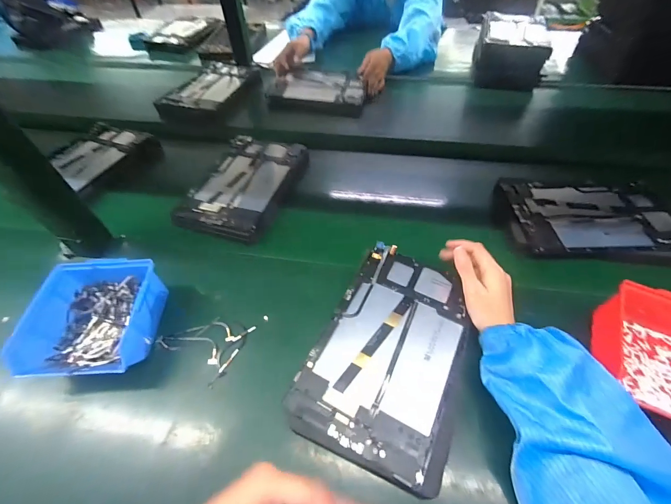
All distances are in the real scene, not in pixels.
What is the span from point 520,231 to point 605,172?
1.951ft

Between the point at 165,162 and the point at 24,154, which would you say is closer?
the point at 24,154

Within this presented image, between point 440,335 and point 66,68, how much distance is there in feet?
5.561

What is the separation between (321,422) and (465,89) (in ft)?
2.941

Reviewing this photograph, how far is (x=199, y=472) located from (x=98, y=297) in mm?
251

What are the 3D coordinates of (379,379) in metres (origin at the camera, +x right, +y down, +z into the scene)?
(0.048, 0.138, 0.340)

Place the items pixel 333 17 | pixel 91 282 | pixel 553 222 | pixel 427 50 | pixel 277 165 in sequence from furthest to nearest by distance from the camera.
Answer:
pixel 333 17 → pixel 427 50 → pixel 277 165 → pixel 553 222 → pixel 91 282

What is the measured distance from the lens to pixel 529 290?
1.457ft

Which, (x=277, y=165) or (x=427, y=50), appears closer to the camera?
(x=277, y=165)

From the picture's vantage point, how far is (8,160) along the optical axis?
0.353 m

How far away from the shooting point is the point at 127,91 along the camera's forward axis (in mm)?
1440

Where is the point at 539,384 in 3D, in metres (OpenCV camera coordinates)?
(0.190, 0.123, 0.293)

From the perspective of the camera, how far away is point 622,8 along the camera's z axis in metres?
0.783

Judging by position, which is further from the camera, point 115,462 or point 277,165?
point 277,165

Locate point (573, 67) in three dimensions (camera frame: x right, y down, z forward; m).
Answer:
(0.696, -0.540, 0.914)

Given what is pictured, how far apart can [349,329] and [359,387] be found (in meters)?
0.066

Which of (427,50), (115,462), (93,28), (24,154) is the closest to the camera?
(115,462)

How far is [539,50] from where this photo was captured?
2.326ft

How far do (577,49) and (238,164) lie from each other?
1013 mm

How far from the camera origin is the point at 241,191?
21.64 inches

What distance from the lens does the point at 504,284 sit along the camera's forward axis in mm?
371

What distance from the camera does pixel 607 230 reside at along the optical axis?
1.517 feet

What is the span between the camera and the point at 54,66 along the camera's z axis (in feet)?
4.009
